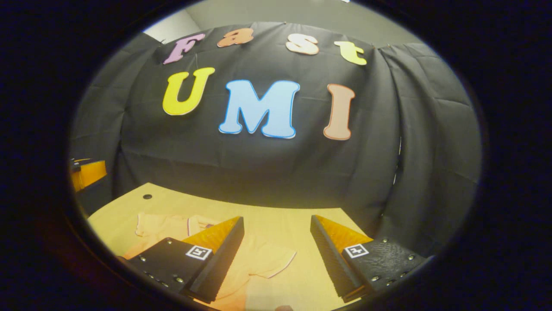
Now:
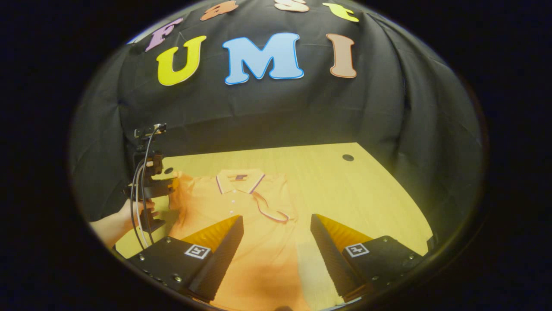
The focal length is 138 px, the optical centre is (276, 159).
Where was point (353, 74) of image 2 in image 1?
[347, 135]
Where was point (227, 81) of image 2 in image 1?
[221, 128]
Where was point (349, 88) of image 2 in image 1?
[341, 151]
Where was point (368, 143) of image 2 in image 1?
[353, 209]
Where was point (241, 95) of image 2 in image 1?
[230, 146]
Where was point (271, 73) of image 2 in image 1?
[264, 129]
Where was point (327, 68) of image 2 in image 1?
[321, 127]
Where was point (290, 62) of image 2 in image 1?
[284, 118]
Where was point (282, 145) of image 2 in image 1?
[261, 204]
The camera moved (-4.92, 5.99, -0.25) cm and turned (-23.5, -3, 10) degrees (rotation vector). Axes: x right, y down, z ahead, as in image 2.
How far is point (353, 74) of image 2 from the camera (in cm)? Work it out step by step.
In image 1: (347, 135)
Lens distortion: too large to triangulate
Depth by eye ≈ 47.0 cm
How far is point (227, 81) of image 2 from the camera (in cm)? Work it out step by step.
In image 1: (221, 128)
Lens distortion: too large to triangulate
Depth by eye ≈ 50.7 cm
